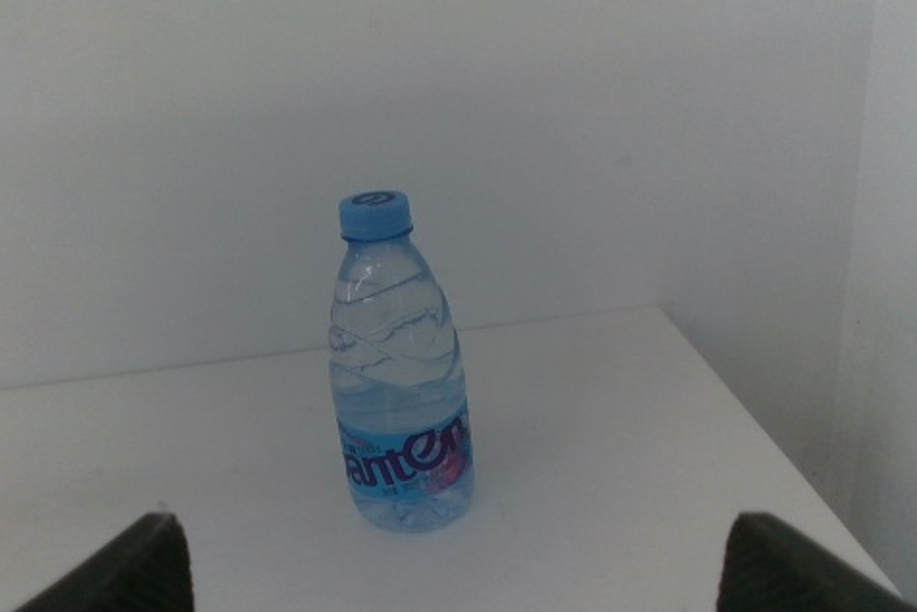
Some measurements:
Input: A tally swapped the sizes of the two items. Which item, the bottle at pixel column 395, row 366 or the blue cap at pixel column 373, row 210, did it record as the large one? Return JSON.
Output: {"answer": "the blue cap"}
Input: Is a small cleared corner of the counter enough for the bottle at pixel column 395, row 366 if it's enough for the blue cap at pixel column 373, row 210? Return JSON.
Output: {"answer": "no"}
